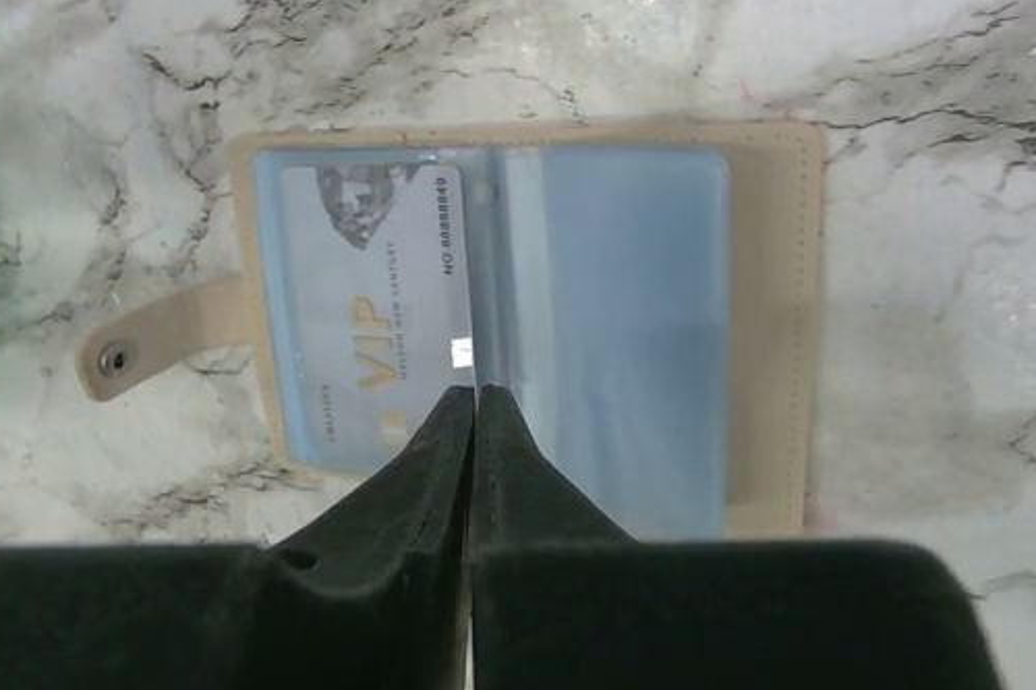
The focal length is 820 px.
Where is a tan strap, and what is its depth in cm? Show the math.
Pixel: (204, 315)
Endpoints: (79, 372), (244, 304)
Apparent size = sqrt((244 - 79)**2 + (372 - 304)**2) = 178 px
Real size ~ 5.2 cm
Distance from the camera = focal length * real size / apparent size = 820 * 5.2 / 178 = 24.0 cm
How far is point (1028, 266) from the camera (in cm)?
16.9
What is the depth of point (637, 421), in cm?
20.1
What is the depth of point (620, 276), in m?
0.191
